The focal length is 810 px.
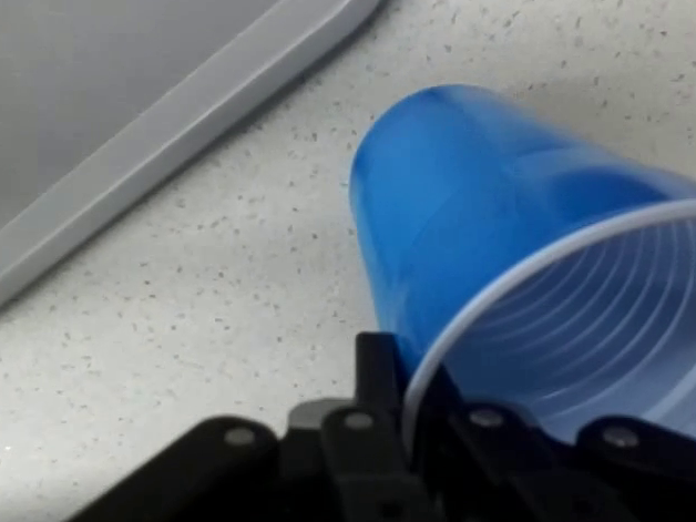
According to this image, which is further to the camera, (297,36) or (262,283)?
(262,283)

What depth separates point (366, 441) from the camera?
121 millimetres

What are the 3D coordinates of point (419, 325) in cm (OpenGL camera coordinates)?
(1.3, -1.2, -15.0)

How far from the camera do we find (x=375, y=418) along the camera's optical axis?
128 mm

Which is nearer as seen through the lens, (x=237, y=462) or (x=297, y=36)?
(x=237, y=462)

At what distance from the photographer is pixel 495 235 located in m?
0.147

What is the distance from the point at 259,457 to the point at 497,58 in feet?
0.781

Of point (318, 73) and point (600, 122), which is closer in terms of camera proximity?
point (318, 73)

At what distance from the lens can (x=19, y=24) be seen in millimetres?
275

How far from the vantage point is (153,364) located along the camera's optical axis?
14.24 inches

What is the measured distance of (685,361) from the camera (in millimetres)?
197

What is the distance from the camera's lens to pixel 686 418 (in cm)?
19.3

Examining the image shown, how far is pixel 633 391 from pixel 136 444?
0.256 metres

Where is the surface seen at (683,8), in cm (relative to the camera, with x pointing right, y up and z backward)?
(12.2, 9.3, -32.3)

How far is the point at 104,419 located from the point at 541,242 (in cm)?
28.9

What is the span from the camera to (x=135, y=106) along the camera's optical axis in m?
0.298

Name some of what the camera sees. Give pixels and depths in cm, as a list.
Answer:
- blue cup [466, 198]: 16.7 cm

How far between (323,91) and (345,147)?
25 mm
